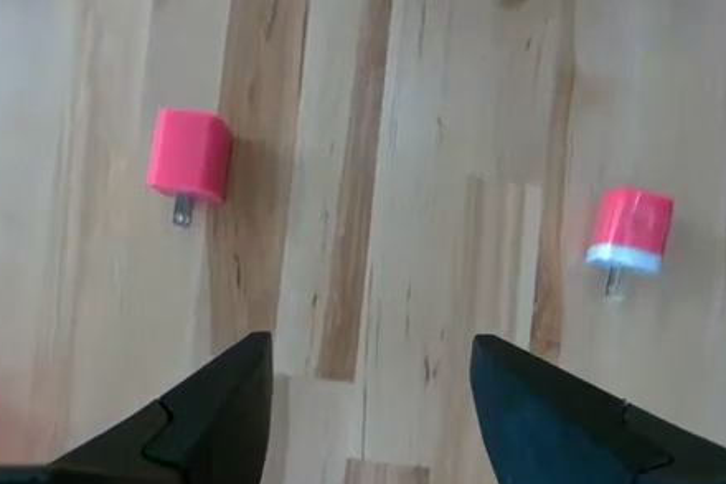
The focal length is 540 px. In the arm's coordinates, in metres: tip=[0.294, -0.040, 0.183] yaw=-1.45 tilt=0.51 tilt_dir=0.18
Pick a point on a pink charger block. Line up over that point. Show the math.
Pink charger block: at (192, 136)
Where the gripper would land: (353, 363)
Gap right in the picture ≈ -0.077 m
Gap up in the picture ≈ 0.108 m
Picture right, in the arm's axes = (cos(yaw), sin(yaw)) = (cos(-1.45), sin(-1.45)) = (0.121, -0.993)
Picture up, in the arm's axes = (-sin(yaw), cos(yaw)) = (0.993, 0.121)
Move = gap right × picture right + gap up × picture up = -0.077 × (0.121, -0.993) + 0.108 × (0.993, 0.121) = (0.098, 0.090) m
Target = tip + move = (0.294, -0.040) + (0.098, 0.090) = (0.392, 0.050) m
Distance to move = √(0.098² + 0.090²) = 0.133 m
Lined up before the move (within 0.02 m)? 0.133 ≥ 0.02, so no
